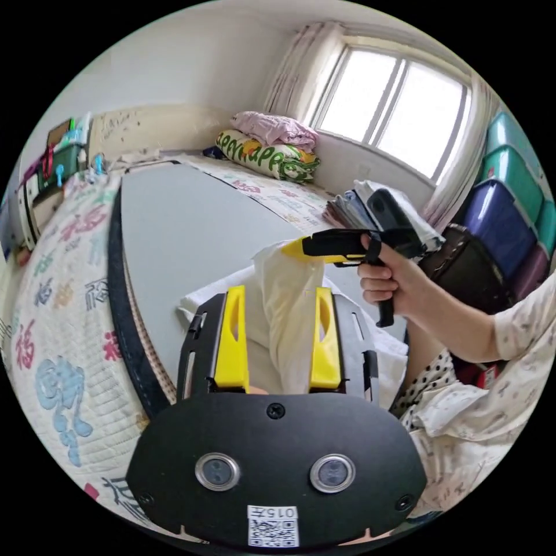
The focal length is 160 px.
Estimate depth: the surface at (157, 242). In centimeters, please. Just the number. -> 34.1
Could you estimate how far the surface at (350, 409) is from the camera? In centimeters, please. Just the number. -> 4.5
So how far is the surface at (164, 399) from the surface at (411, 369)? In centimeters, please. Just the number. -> 68.7
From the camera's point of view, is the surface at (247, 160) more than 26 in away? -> Yes
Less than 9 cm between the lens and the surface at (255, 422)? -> Yes
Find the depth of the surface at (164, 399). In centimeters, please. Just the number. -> 15.9
